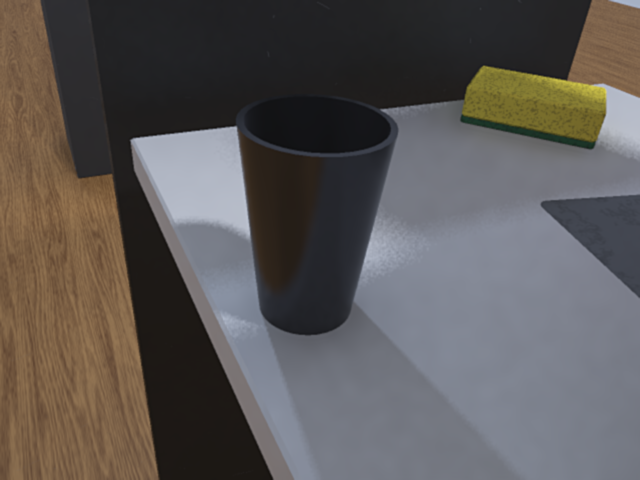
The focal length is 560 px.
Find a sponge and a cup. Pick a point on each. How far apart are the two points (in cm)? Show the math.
Sponge: at (535, 106), depth ≈ 47.3 cm
Cup: at (312, 202), depth ≈ 21.5 cm
Difference in the image plane ≈ 20.7 cm
Depth difference = 47.3 − 21.5 = 25.8 cm
Total distance = √(difference in the image plane² + depth difference²) = √(20.7² + 25.8²) = 33.1 cm
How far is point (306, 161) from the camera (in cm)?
20.4
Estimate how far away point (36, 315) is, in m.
1.222
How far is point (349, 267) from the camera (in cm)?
24.5
